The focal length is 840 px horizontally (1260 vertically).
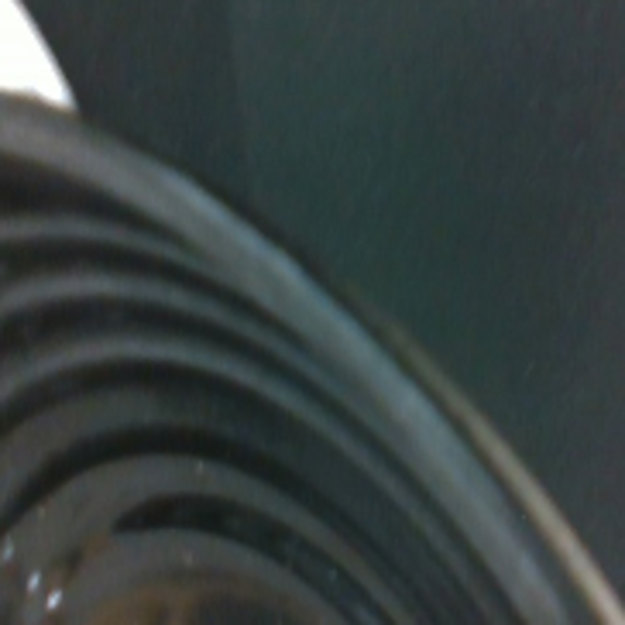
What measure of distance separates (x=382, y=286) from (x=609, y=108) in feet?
0.287

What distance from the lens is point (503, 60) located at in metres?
0.289

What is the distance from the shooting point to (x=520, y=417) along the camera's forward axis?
298 mm

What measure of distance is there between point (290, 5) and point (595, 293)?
0.129 m

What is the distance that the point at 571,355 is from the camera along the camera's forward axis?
0.290 meters

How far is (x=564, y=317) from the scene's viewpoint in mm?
290

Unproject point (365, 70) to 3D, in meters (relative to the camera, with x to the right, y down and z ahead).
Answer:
(0.019, -0.058, 0.303)

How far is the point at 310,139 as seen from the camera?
1.024 ft

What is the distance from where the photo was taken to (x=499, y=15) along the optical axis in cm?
28.8

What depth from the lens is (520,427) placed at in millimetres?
298

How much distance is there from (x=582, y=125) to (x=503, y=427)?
7.5 cm

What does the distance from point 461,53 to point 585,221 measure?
0.188 ft

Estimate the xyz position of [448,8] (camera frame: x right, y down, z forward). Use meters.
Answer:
(0.047, -0.070, 0.293)

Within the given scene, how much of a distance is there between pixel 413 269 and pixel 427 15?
0.196ft

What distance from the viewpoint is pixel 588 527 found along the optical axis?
0.293 metres

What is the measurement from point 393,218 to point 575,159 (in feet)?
0.210

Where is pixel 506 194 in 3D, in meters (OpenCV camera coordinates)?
(0.068, -0.028, 0.292)

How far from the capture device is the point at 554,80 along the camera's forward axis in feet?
0.932
